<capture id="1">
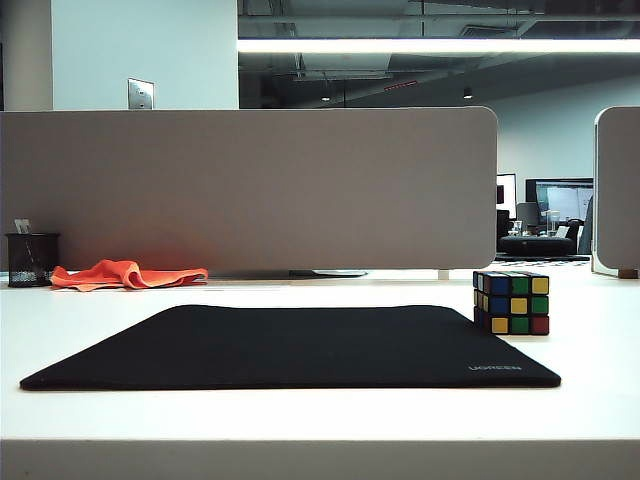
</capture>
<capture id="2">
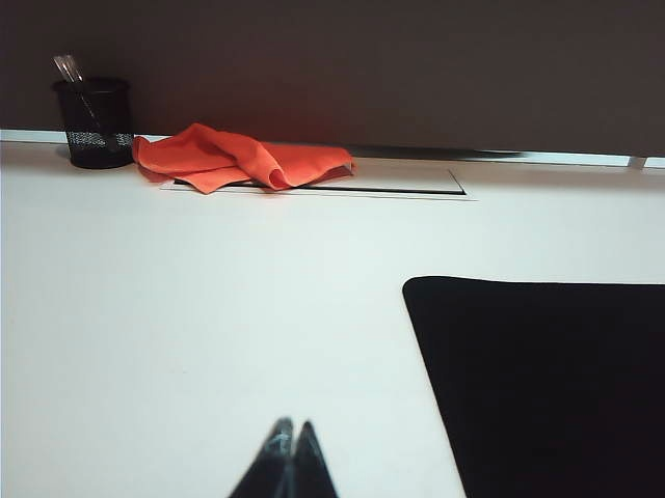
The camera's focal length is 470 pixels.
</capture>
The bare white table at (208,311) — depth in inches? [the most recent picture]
about 14.6 in

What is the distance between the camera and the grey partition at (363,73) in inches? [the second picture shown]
about 25.6 in

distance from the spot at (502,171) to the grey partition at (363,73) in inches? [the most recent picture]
about 9.9 in

